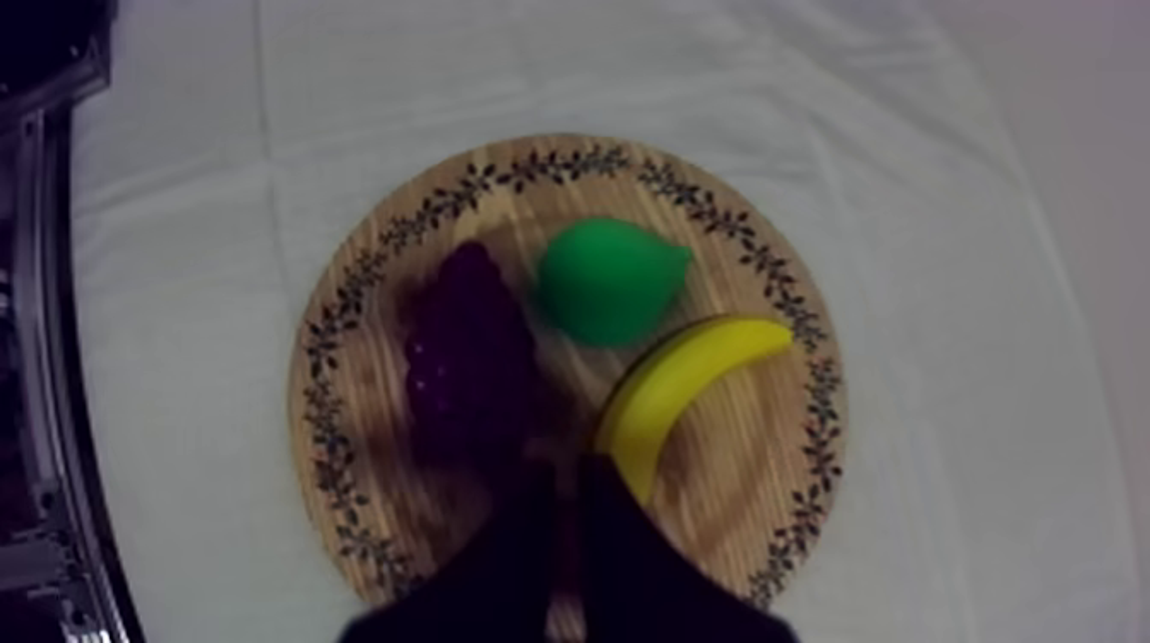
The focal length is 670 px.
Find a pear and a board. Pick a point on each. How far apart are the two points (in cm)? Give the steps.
Pear: pixel (613, 277), depth ≈ 31.2 cm
Board: pixel (349, 327), depth ≈ 33.2 cm
Difference in the image plane ≈ 13.9 cm
Depth difference = 33.2 − 31.2 = 2.0 cm
Straight-line distance = √(difference in the image plane² + depth difference²) = √(13.9² + 2.0²) = 14.0 cm
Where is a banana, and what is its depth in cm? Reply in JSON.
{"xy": [676, 395], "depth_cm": 32.3}
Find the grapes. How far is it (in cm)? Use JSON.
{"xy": [468, 349], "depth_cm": 30.1}
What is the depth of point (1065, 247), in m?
0.422
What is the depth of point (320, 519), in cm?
30.9
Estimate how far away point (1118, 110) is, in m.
0.469
